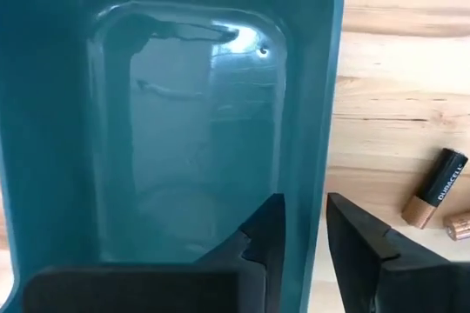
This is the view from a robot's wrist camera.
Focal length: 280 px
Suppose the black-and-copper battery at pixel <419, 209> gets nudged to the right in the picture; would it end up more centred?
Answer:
no
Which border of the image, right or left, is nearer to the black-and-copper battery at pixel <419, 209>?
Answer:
right
